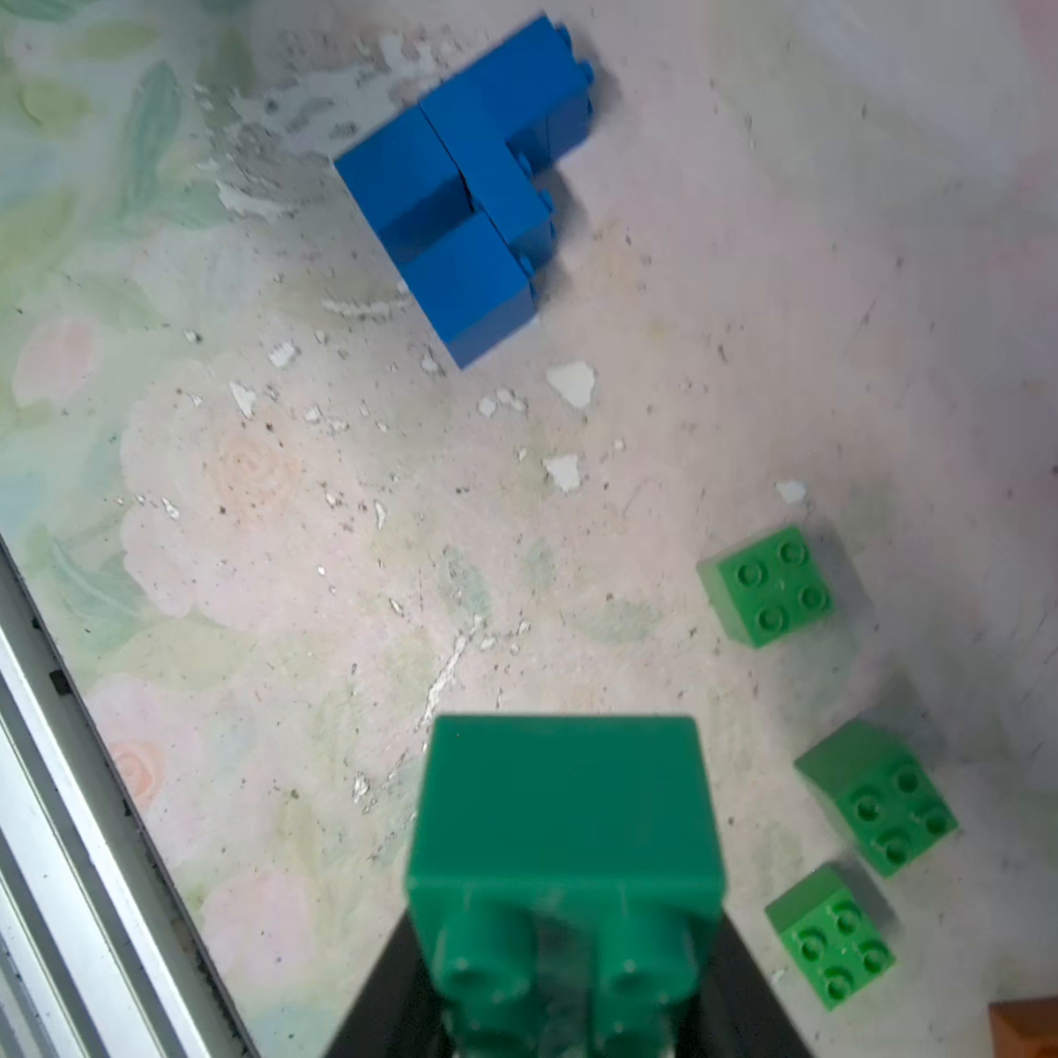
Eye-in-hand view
Q: the darker green brick @ x=830, y=938 how wide
A: 30mm.
Q: Tell me the distance from the viewpoint to the darker green brick @ x=830, y=938.
A: 224mm.
